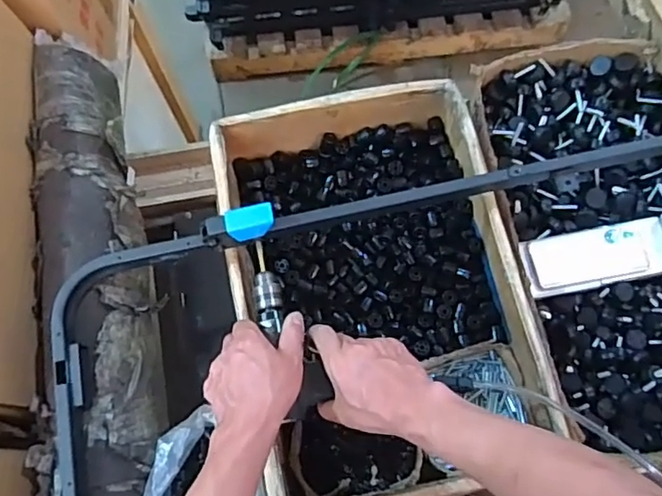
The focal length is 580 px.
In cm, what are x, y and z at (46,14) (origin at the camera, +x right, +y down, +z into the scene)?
(-39.0, -31.9, 82.8)

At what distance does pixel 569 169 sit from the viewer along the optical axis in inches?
27.38

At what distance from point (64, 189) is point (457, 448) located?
0.57m

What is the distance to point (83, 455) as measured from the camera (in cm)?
63.0

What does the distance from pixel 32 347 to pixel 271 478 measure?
33.9 centimetres

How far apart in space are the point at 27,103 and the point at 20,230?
18.2 cm

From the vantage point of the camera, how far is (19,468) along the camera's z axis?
63.2 cm

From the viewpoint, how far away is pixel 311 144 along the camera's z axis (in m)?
0.86

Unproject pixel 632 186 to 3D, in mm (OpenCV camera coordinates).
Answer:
(458, -92, 863)

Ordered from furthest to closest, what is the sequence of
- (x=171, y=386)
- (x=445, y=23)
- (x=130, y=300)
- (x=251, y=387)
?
(x=445, y=23)
(x=171, y=386)
(x=130, y=300)
(x=251, y=387)

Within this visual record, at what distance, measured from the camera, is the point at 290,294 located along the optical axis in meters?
0.85

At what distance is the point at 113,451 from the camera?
64.7 cm

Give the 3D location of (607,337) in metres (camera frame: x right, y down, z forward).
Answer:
(0.384, 0.125, 0.783)

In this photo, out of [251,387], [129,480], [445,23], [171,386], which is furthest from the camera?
[445,23]

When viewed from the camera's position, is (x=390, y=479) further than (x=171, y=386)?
No

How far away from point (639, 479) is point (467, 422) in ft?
0.51

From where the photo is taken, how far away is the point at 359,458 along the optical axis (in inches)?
29.55

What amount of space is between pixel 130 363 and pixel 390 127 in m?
0.49

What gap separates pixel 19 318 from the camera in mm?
709

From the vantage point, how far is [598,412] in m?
0.74

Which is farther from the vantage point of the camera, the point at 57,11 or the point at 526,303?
the point at 57,11

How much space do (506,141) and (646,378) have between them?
388 millimetres

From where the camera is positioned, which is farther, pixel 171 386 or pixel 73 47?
pixel 171 386
